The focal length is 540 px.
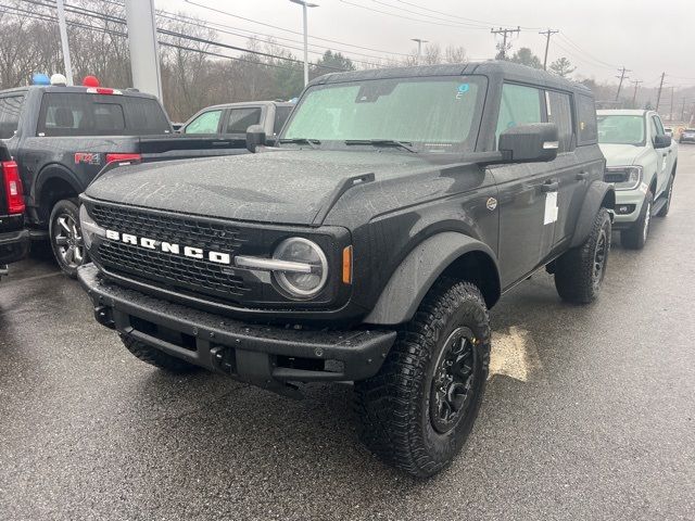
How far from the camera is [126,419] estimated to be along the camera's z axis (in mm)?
2973

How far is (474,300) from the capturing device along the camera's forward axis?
2533 millimetres

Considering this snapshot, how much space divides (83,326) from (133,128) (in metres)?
3.09

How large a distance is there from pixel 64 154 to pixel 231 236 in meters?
3.84

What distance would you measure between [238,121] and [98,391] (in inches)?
234

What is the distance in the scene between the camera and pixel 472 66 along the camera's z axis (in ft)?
10.5

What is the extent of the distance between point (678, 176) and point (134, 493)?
19.9 metres

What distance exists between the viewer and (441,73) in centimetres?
324

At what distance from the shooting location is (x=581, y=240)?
14.3 feet

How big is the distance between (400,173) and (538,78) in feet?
6.20

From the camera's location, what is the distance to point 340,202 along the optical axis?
6.59 feet

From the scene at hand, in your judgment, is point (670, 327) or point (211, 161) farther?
point (670, 327)

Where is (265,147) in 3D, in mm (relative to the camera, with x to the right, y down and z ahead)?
(-579, -801, 3777)

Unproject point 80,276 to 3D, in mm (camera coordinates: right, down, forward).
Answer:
(-1409, 83, 2828)

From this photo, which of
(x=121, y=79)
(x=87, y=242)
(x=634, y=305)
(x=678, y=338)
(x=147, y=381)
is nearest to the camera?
(x=87, y=242)

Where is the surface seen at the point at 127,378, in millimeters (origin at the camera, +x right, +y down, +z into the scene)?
(-1422, 762, 3459)

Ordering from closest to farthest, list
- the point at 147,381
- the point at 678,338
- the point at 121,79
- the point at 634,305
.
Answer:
the point at 147,381
the point at 678,338
the point at 634,305
the point at 121,79

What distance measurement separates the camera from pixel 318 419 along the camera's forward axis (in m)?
2.98

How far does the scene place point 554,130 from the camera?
2730 millimetres

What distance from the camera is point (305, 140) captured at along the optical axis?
11.7ft

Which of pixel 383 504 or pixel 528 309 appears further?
pixel 528 309

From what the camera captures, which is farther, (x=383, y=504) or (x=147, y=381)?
(x=147, y=381)

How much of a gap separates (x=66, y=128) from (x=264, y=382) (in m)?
5.06
